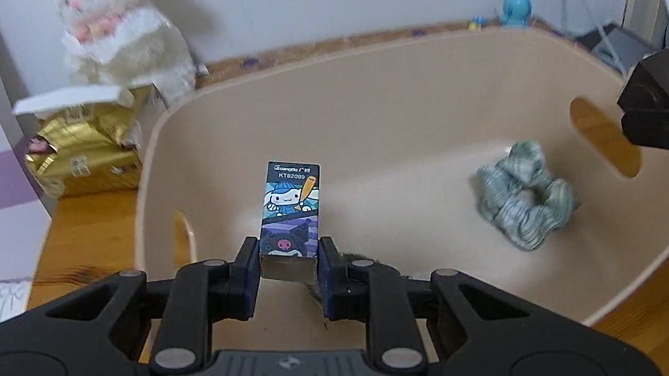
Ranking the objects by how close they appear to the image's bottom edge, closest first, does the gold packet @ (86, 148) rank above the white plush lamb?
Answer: Yes.
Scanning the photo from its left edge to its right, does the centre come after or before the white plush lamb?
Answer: After.
